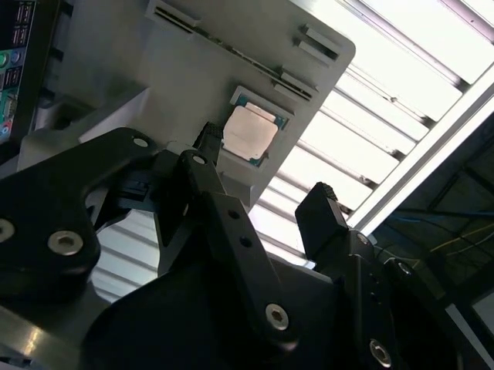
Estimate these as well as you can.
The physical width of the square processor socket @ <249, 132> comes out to 43 millimetres.
